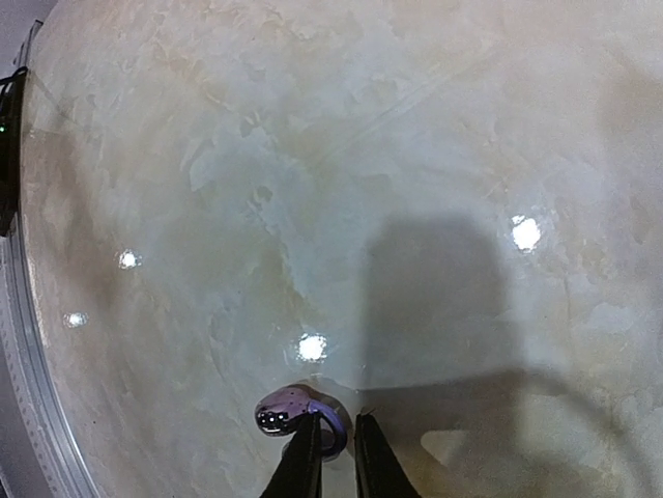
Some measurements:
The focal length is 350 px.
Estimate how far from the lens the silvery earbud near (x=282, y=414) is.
The camera is 9.6 centimetres from the silvery earbud near (x=282, y=414).
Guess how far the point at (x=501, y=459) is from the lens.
Looks like 8.0 centimetres.
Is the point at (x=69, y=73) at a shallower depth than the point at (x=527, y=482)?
No.
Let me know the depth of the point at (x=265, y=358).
Approximately 11.2 centimetres.
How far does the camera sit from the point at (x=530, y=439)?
Maybe 7.8 centimetres.
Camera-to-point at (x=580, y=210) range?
Close to 7.7 centimetres.
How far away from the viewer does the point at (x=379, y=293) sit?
That's 9.8 centimetres.
